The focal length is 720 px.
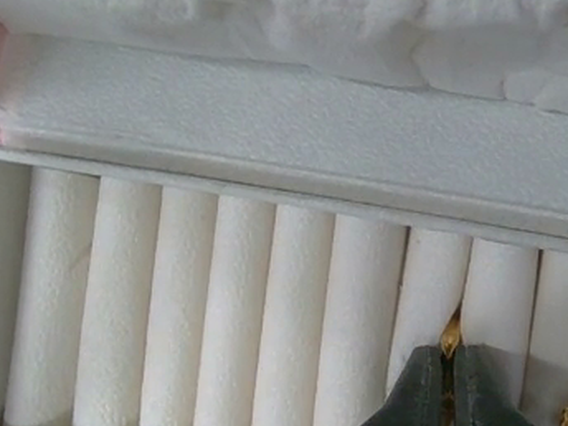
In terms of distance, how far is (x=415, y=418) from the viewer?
0.321 ft

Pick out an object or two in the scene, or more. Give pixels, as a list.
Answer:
- small gold ring (449, 334)
- ring rack (240, 327)

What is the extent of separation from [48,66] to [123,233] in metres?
0.035

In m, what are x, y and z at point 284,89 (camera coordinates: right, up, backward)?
(0.001, 0.023, -0.140)

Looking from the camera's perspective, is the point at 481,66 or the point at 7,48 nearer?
the point at 481,66

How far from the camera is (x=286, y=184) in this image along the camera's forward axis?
0.470 feet

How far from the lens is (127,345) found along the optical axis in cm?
16.3

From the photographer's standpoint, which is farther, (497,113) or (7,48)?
(7,48)

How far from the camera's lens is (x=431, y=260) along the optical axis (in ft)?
0.466

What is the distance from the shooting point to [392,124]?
0.133m

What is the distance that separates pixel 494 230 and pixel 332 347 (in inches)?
1.64

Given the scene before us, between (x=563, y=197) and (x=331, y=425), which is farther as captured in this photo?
(x=331, y=425)

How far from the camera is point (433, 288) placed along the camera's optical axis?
0.142 metres

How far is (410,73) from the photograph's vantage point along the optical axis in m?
0.120

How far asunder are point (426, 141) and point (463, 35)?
35 mm

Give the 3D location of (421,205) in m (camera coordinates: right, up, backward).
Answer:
(0.026, 0.002, -0.134)

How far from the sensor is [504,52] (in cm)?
10.3
